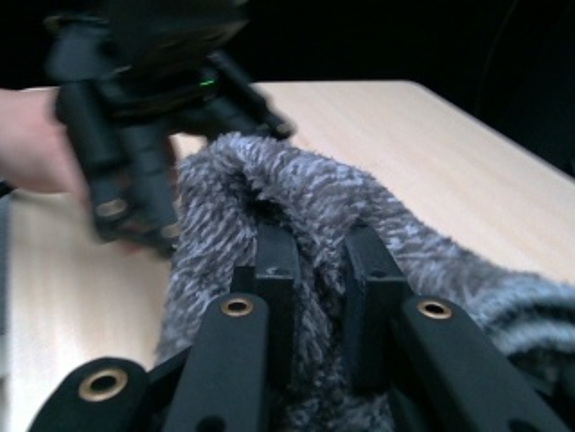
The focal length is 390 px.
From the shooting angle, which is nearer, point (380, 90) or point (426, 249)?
point (426, 249)

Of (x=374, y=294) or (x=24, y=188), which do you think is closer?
(x=374, y=294)

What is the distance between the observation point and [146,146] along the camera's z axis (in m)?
0.147

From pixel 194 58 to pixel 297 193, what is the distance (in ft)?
0.316

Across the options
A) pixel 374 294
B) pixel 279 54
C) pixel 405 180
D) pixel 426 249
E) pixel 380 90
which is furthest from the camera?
pixel 279 54

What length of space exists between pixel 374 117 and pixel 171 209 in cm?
44.7

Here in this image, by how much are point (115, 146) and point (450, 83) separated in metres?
1.568

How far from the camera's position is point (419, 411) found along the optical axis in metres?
0.063

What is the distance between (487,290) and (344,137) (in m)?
0.404

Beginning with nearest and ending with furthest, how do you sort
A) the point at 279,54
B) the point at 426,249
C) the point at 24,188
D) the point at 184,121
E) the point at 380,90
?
the point at 426,249, the point at 184,121, the point at 24,188, the point at 380,90, the point at 279,54

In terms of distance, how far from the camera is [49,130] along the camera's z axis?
0.183 m

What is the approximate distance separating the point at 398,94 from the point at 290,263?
60.7 cm

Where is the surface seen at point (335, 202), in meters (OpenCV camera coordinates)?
(0.011, -0.003, 0.088)

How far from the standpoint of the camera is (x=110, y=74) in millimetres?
145

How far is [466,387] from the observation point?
0.051 meters

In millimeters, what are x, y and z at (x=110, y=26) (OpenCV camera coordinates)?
(-61, -66, 132)

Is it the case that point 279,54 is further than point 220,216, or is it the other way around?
point 279,54

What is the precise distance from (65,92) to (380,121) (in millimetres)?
448

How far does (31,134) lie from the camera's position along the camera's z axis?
184 millimetres

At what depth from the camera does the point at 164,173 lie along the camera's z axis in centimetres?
14.5

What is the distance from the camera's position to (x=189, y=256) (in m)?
0.090

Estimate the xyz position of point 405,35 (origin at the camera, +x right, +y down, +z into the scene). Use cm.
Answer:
(35.7, -55.0, 119.6)

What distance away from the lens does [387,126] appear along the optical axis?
52.2cm
